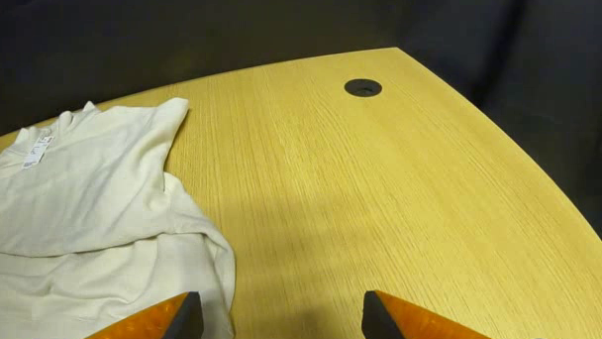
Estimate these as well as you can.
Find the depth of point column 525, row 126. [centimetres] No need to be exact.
about 55 centimeters
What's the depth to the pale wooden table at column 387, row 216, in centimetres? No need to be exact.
about 28 centimeters
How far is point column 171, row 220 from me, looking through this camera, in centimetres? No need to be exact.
about 27 centimeters
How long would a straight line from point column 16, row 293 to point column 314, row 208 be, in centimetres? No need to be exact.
about 32 centimeters
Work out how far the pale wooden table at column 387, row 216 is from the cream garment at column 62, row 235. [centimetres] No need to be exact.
about 33 centimeters
